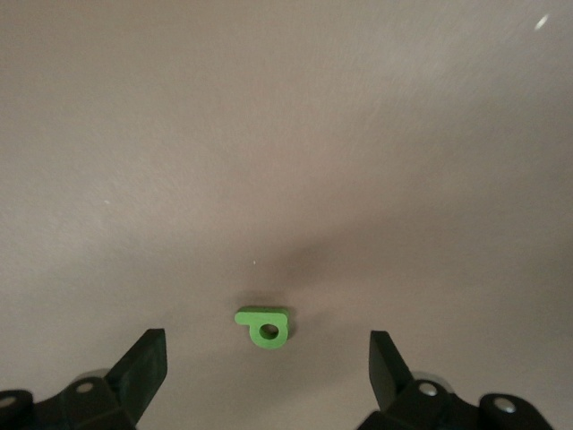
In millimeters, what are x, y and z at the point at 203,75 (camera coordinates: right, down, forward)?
(-48, -80, 193)

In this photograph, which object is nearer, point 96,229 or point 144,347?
point 144,347

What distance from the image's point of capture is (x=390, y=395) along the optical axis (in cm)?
11.6

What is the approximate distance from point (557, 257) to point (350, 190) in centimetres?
12.5

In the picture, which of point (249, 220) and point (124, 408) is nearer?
point (124, 408)

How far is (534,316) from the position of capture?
0.205m

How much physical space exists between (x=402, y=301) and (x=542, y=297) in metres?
0.081

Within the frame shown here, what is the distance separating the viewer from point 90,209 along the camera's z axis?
0.695ft

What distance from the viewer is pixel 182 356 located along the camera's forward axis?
22.6 centimetres

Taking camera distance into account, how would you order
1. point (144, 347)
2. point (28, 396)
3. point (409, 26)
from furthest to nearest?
point (409, 26) → point (144, 347) → point (28, 396)

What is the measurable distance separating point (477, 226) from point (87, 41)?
0.246m

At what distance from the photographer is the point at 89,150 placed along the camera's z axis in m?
0.205

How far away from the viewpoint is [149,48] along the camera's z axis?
0.193 meters

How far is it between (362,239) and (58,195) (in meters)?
0.187

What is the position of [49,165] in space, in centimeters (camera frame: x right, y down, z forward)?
(-14.5, -3.2, 20.9)

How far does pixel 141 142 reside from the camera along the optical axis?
202 millimetres

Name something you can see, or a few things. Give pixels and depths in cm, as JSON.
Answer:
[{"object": "small green letter", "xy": [265, 326], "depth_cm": 21.8}]

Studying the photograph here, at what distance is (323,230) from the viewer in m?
0.204
